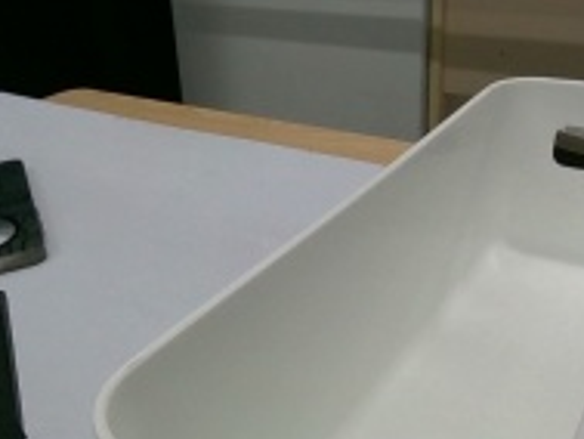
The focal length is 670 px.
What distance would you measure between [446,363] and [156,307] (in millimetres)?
149

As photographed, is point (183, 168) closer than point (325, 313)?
No

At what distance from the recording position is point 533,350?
0.29m

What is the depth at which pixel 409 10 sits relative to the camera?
1504 millimetres

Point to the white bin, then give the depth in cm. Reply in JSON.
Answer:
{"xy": [403, 409], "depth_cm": 26.7}

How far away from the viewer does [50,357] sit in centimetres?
31.3

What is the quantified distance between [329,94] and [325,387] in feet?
4.91

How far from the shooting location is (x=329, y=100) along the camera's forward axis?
1.70 meters

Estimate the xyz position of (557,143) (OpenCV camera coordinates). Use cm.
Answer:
(13.7, -3.9, 35.1)

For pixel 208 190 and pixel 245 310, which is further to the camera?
pixel 208 190

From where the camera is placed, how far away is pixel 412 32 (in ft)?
4.98

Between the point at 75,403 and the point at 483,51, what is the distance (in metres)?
1.36

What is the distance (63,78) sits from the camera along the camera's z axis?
4.980 feet

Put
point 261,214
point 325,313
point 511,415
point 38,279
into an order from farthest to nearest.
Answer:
point 261,214
point 38,279
point 511,415
point 325,313

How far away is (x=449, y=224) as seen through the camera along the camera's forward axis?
312 mm

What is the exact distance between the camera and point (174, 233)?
0.42 metres

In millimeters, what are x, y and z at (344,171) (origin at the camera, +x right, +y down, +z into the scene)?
(37, -33, 482)

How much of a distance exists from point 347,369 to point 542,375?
0.09 m
